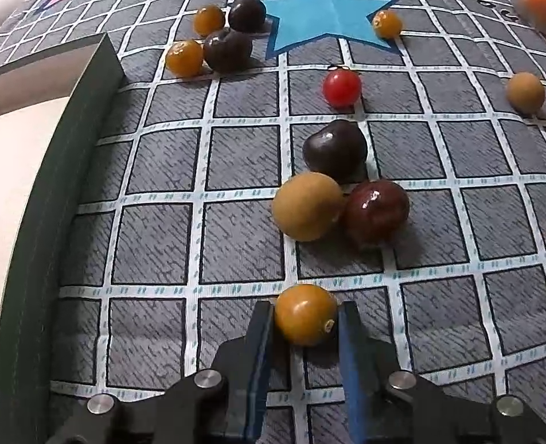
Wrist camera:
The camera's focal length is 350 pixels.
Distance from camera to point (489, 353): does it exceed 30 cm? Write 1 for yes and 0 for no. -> 0
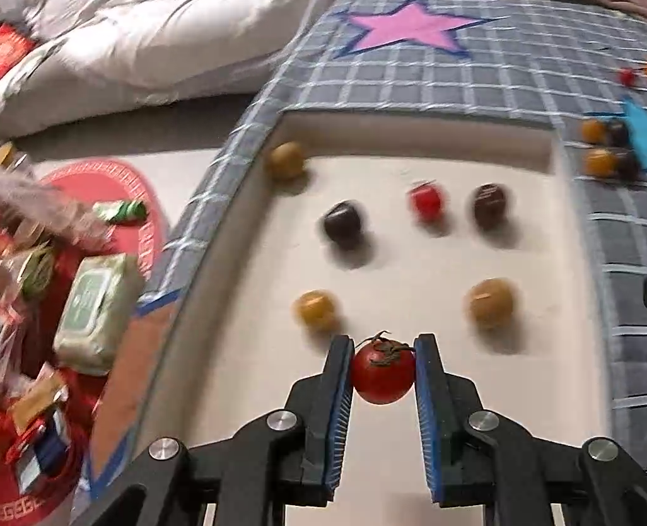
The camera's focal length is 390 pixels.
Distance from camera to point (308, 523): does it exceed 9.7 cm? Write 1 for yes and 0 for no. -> 1
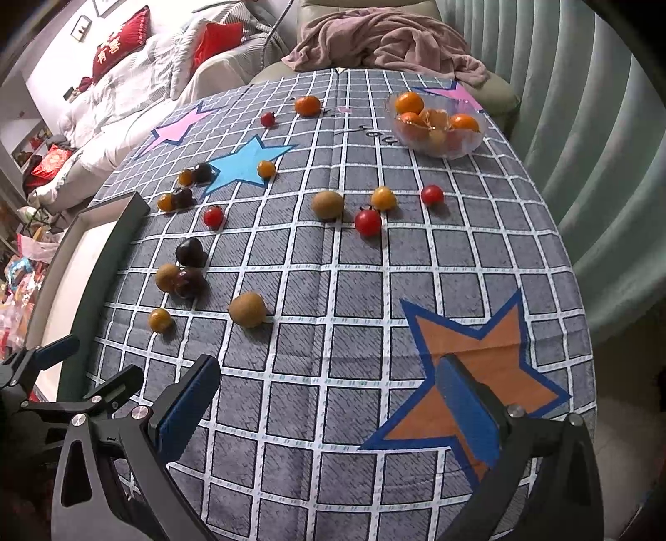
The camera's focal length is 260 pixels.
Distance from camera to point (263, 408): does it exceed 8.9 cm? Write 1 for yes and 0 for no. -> 1
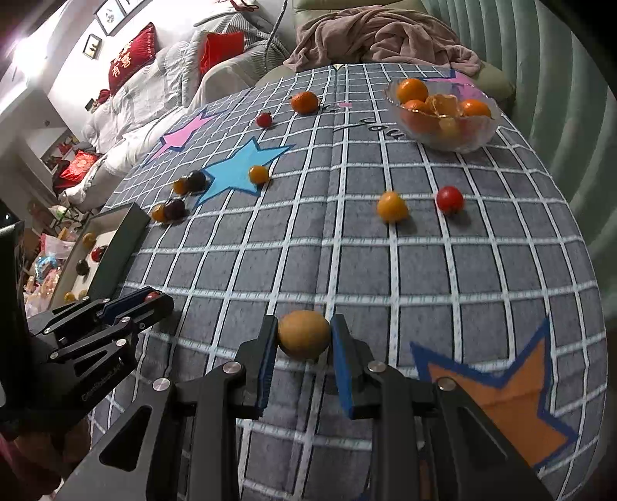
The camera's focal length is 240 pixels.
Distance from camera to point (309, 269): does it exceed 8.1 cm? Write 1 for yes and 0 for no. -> 1
